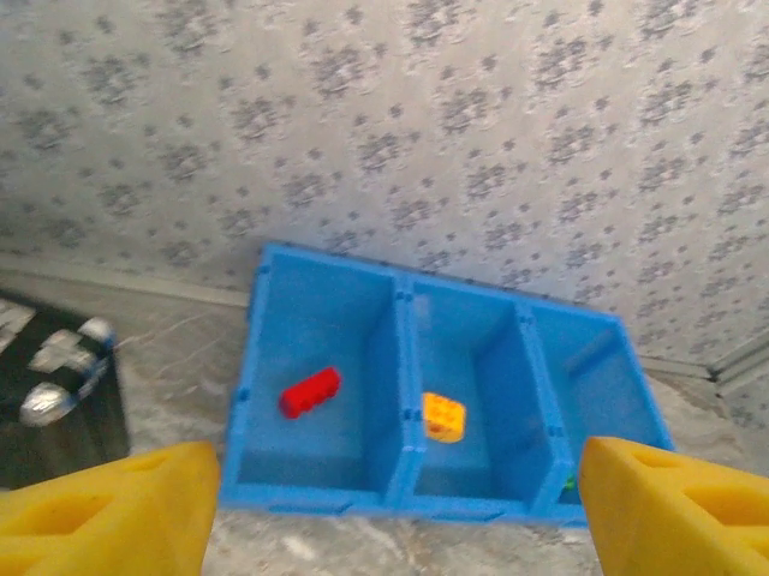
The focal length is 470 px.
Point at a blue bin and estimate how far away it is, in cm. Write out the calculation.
Location: (546, 375)
Edges: (435, 518), (476, 286)
Apparent size = sqrt((476 - 435)^2 + (518 - 286)^2) = 236 px
Physical size: about 25.0 cm
Depth = focal length * physical size / apparent size = 470 * 25.0 / 236 = 49.8 cm
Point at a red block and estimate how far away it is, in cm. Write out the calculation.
Location: (314, 390)
Edges: (280, 409), (340, 376)
Apparent size = sqrt((340 - 280)^2 + (409 - 376)^2) = 68 px
Physical size: about 7.0 cm
Depth = focal length * physical size / apparent size = 470 * 7.0 / 68 = 48.4 cm
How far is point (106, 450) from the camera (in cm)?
34.3
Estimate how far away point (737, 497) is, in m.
0.068
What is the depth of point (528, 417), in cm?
49.5
